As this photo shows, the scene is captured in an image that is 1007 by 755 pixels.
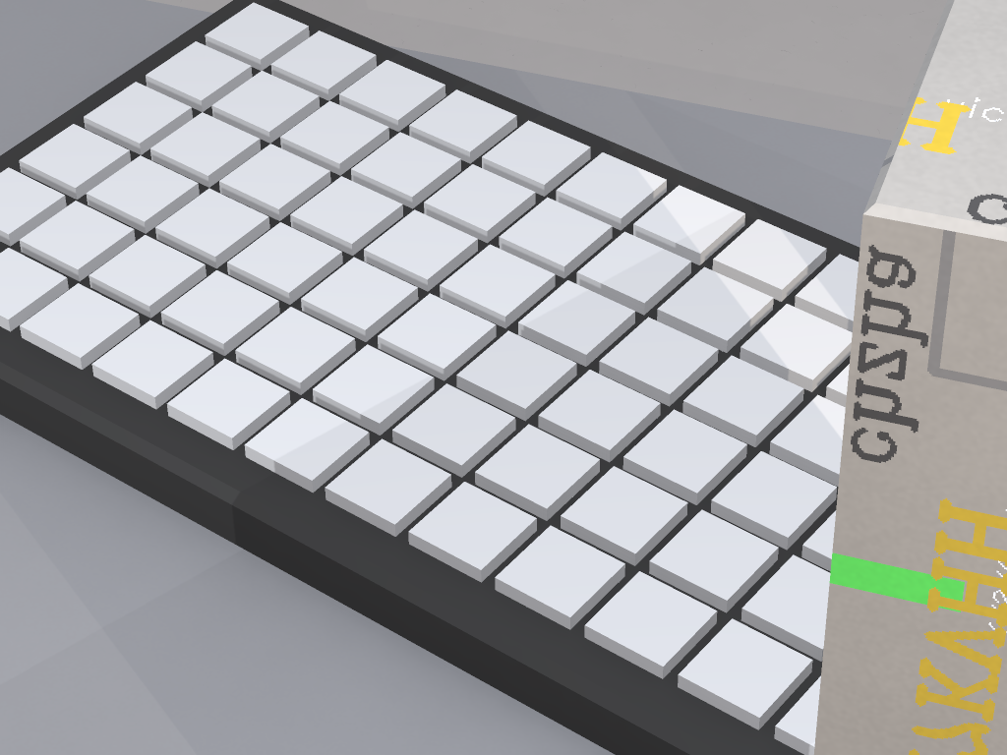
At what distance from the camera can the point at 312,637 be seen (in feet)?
1.582

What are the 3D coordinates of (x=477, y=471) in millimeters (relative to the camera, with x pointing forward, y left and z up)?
(489, 5, -17)

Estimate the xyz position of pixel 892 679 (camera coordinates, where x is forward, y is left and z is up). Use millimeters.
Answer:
(258, -37, -28)

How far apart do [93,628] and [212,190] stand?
10.8 centimetres

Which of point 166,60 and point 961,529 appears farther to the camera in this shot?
point 166,60

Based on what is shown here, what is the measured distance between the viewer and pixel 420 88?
0.580 m

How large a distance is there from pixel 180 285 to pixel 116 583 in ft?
0.221

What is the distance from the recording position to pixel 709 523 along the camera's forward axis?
47.8cm

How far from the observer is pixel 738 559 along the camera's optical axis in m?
0.471

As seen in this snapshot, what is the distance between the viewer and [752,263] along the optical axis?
533 millimetres

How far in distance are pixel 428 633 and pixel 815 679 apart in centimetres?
6.8

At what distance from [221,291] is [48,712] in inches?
3.85

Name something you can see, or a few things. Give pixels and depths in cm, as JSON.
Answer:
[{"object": "keyboard", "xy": [448, 371], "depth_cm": 51.3}]

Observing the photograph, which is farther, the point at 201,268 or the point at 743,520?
the point at 201,268

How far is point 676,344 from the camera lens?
51.5cm

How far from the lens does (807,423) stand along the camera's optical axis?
1.633ft

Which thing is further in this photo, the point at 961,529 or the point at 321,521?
the point at 321,521

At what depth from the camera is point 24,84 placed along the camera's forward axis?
613 mm
